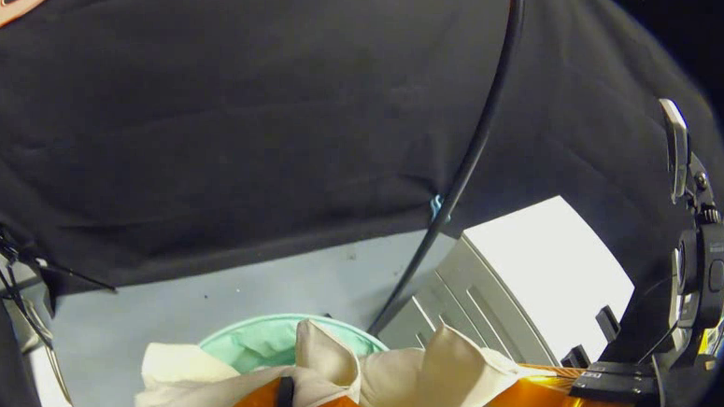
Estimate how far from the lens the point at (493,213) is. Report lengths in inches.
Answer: 47.7 in from the camera.
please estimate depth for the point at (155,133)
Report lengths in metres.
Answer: It's about 0.566 m away.
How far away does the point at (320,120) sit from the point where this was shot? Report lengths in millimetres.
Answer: Roughly 729 mm.
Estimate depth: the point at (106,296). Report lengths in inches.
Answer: I'd say 26.9 in.
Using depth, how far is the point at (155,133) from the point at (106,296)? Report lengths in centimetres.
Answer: That's roughly 67.3 cm.
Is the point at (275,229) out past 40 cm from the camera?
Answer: Yes
